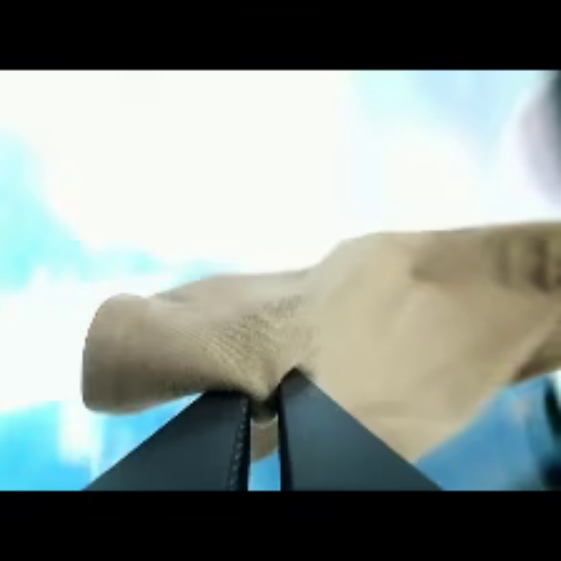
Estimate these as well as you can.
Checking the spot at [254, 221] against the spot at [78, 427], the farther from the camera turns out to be the spot at [254, 221].
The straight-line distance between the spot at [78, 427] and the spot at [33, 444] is 37 mm.
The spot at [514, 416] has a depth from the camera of 781 mm.
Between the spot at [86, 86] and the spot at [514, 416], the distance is 648 mm.
